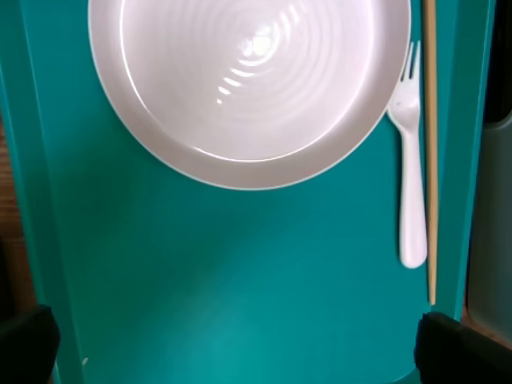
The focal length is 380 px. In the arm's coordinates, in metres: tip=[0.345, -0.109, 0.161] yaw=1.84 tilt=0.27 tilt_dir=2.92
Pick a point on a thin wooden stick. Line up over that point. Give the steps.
Thin wooden stick: at (431, 22)
Where the gripper would land: (205, 189)
Error right in the picture ≈ 0.146 m
Error up in the picture ≈ 0.108 m
Picture right, in the arm's axes = (cos(yaw), sin(yaw)) = (cos(1.84), sin(1.84)) = (-0.266, 0.964)
Picture up, in the arm's axes = (-sin(yaw), cos(yaw)) = (-0.964, -0.266)
Move = error right × picture right + error up × picture up = 0.146 × (-0.266, 0.964) + 0.108 × (-0.964, -0.266) = (-0.143, 0.112) m
New position = tip + move = (0.345, -0.109) + (-0.143, 0.112) = (0.202, 0.003) m
Distance to move = √((-0.143)² + 0.112²) = 0.182 m
Lined up already (within 0.02 m)? 0.182 ≥ 0.02, so no
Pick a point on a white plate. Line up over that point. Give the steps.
White plate: at (251, 69)
Where the gripper would land: (205, 189)
Error right in the picture ≈ 0.030 m
Error up in the picture ≈ 0.077 m
Picture right, in the arm's axes = (cos(yaw), sin(yaw)) = (cos(1.84), sin(1.84)) = (-0.266, 0.964)
Picture up, in the arm's axes = (-sin(yaw), cos(yaw)) = (-0.964, -0.266)
Move = error right × picture right + error up × picture up = 0.030 × (-0.266, 0.964) + 0.077 × (-0.964, -0.266) = (-0.082, 0.008) m
New position = tip + move = (0.345, -0.109) + (-0.082, 0.008) = (0.263, -0.101) m
Distance to move = √((-0.082)² + 0.008²) = 0.082 m
Lined up already (within 0.02 m)? 0.082 ≥ 0.02, so no
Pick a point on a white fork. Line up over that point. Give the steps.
White fork: at (403, 110)
Where the gripper would land: (205, 189)
Error right in the picture ≈ 0.132 m
Error up in the picture ≈ 0.053 m
Picture right, in the arm's axes = (cos(yaw), sin(yaw)) = (cos(1.84), sin(1.84)) = (-0.266, 0.964)
Picture up, in the arm's axes = (-sin(yaw), cos(yaw)) = (-0.964, -0.266)
Move = error right × picture right + error up × picture up = 0.132 × (-0.266, 0.964) + 0.053 × (-0.964, -0.266) = (-0.086, 0.113) m
New position = tip + move = (0.345, -0.109) + (-0.086, 0.113) = (0.259, 0.004) m
Distance to move = √((-0.086)² + 0.113²) = 0.142 m
Lined up already (within 0.02 m)? 0.142 ≥ 0.02, so no
